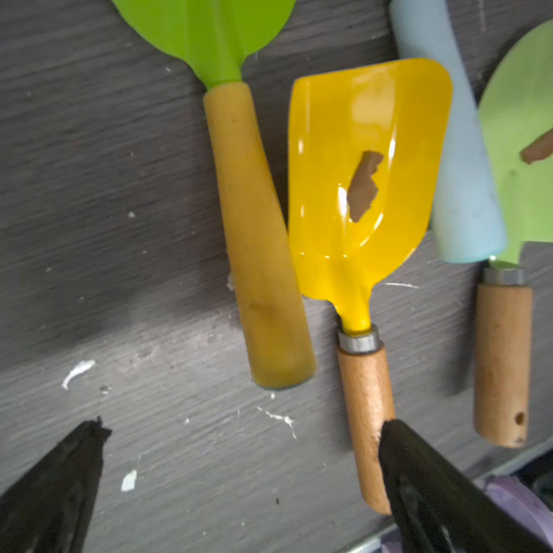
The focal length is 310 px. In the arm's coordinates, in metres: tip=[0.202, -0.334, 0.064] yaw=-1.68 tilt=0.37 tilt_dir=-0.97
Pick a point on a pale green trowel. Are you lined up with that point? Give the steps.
Pale green trowel: at (540, 191)
Where the gripper would land: (206, 360)
Offset right in the image: about 0.172 m
Offset up in the image: about 0.069 m
Image right, in the arm's axes = (cos(yaw), sin(yaw)) = (cos(-1.68), sin(-1.68)) = (-0.109, -0.994)
Image up, in the arm's axes = (-sin(yaw), cos(yaw)) = (0.994, -0.109)
Move = offset right * image right + offset up * image up = 0.172 * (-0.109, -0.994) + 0.069 * (0.994, -0.109) = (0.050, -0.178) m
New position = tip + move = (0.202, -0.334) + (0.050, -0.178) = (0.252, -0.512) m
Length of the move = sqrt(0.050^2 + (-0.178)^2) = 0.185 m
Lined up (within 0.02 m)? 0.185 >= 0.02, so no
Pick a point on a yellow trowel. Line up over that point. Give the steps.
Yellow trowel: at (359, 120)
Where the gripper would land: (206, 360)
Offset right in the image: about 0.053 m
Offset up in the image: about 0.093 m
Image right, in the arm's axes = (cos(yaw), sin(yaw)) = (cos(-1.68), sin(-1.68)) = (-0.109, -0.994)
Image up, in the arm's axes = (-sin(yaw), cos(yaw)) = (0.994, -0.109)
Move = offset right * image right + offset up * image up = 0.053 * (-0.109, -0.994) + 0.093 * (0.994, -0.109) = (0.087, -0.063) m
New position = tip + move = (0.202, -0.334) + (0.087, -0.063) = (0.289, -0.397) m
Length of the move = sqrt(0.087^2 + (-0.063)^2) = 0.107 m
Lined up before moving (within 0.02 m)? 0.107 >= 0.02, so no
